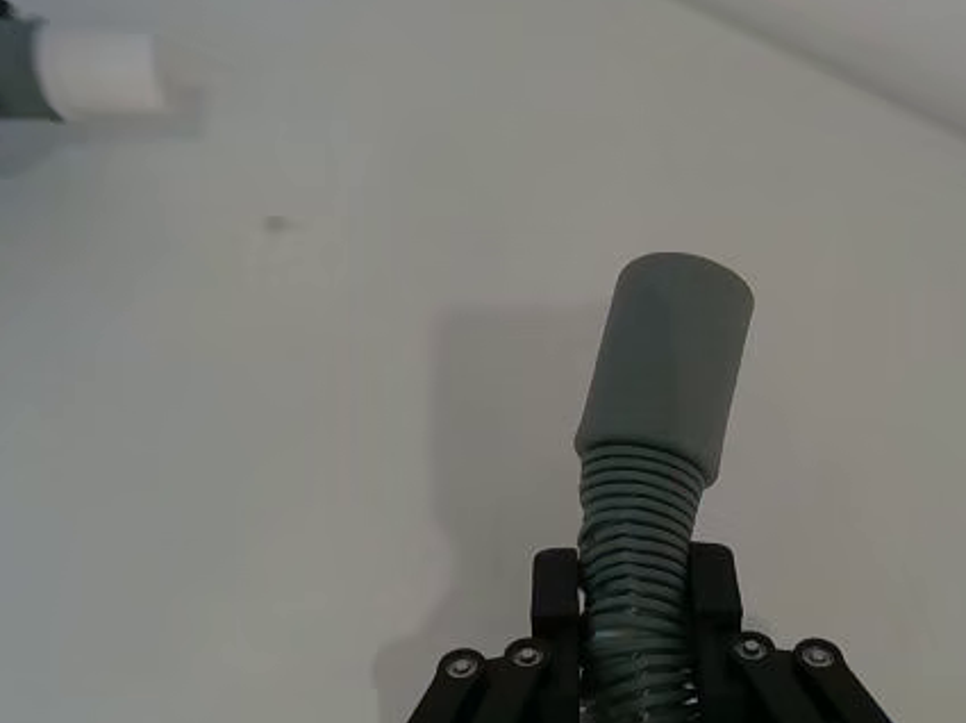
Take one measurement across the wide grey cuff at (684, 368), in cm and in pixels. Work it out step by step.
Physical size ≈ 2.7 cm
Opposite edges: (601, 347), (735, 381)
Size in pixels = √((735 - 601)² + (381 - 347)²) = 138 px
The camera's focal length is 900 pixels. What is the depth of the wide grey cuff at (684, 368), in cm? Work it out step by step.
Depth = focal length × physical size / size in pixels = 900 × 2.7 / 138 = 17.6 cm
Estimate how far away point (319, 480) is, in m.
0.228
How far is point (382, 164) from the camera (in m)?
0.268
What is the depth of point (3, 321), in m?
0.233
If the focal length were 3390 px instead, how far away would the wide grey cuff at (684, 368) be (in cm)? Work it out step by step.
Depth = focal length × physical size / size in pixels = 3390 × 2.7 / 138 = 66.3 cm
